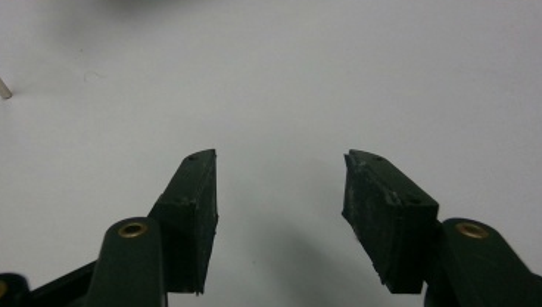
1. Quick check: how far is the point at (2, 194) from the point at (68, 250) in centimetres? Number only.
5.4
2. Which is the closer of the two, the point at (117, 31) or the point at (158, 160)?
point at (158, 160)
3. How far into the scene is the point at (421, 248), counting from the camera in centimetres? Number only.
7.2
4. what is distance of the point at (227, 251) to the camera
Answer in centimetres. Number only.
12.9
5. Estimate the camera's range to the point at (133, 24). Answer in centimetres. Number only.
22.7
